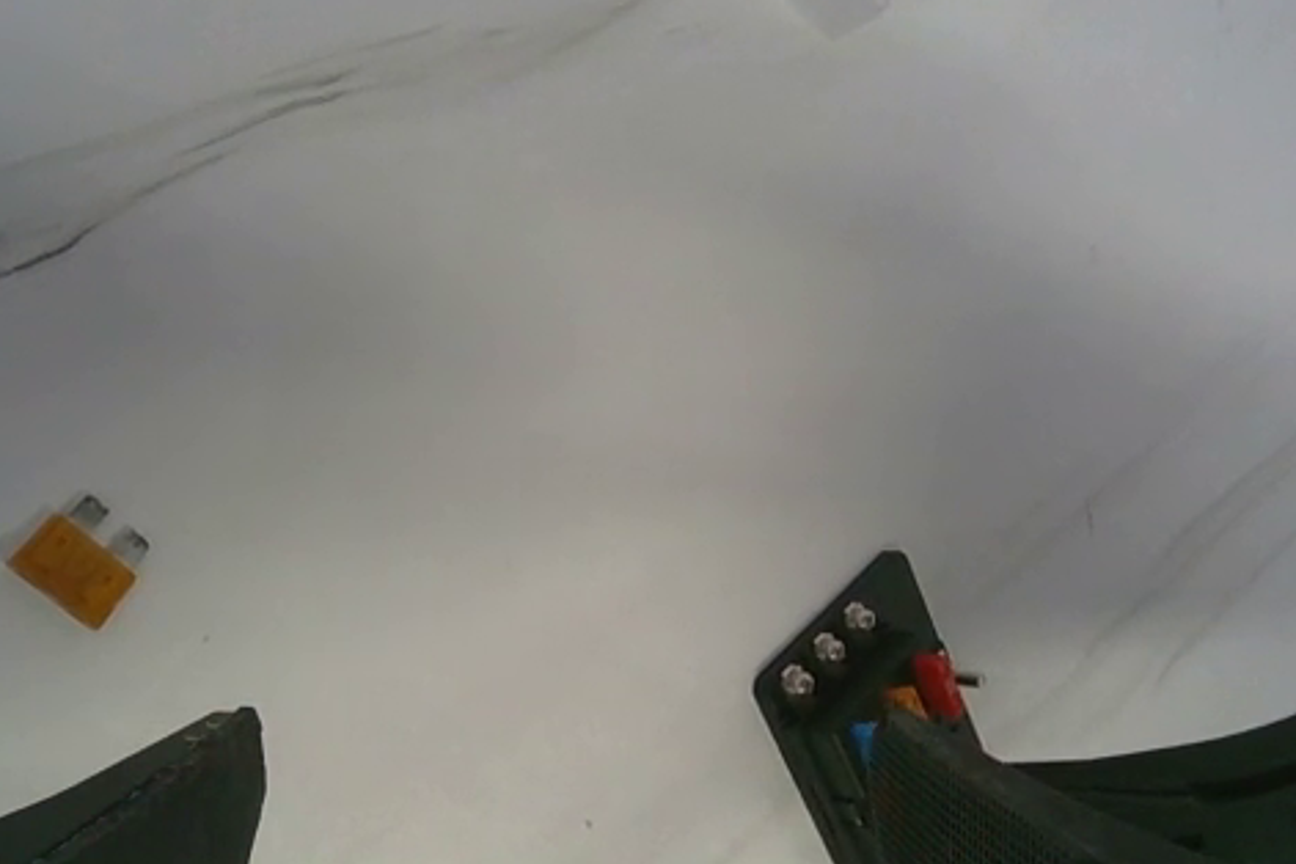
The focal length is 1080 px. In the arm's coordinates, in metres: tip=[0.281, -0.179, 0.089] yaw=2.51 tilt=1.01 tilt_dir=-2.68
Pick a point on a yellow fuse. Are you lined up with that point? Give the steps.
Yellow fuse: at (83, 573)
Going straight down, the gripper lands at: (290, 675)
Offset right in the picture ≈ -0.039 m
Offset up in the picture ≈ 0.021 m
Picture right, in the arm's axes = (cos(yaw), sin(yaw)) = (cos(2.51), sin(2.51)) = (-0.807, 0.590)
Picture up, in the arm's axes = (-sin(yaw), cos(yaw)) = (-0.590, -0.807)
Move = offset right × picture right + offset up × picture up = -0.039 × (-0.807, 0.590) + 0.021 × (-0.590, -0.807) = (0.019, -0.040) m
Target = tip + move = (0.281, -0.179) + (0.019, -0.040) = (0.300, -0.219) m
Length of the move = √(0.019² + (-0.040)²) = 0.044 m
Lined up (within 0.02 m)? 0.044 ≥ 0.02, so no
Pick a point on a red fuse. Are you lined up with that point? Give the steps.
Red fuse: at (934, 678)
Going straight down, the gripper lands at: (290, 675)
Offset right in the picture ≈ 0.170 m
Offset up in the picture ≈ -0.009 m
Picture right, in the arm's axes = (cos(yaw), sin(yaw)) = (cos(2.51), sin(2.51)) = (-0.807, 0.590)
Picture up, in the arm's axes = (-sin(yaw), cos(yaw)) = (-0.590, -0.807)
Move = offset right × picture right + offset up × picture up = 0.170 × (-0.807, 0.590) + (-0.009) × (-0.590, -0.807) = (-0.132, 0.108) m
Target = tip + move = (0.281, -0.179) + (-0.132, 0.108) = (0.149, -0.071) m
Length of the move = √((-0.132)² + 0.108²) = 0.171 m
Lined up (within 0.02 m)? 0.171 ≥ 0.02, so no
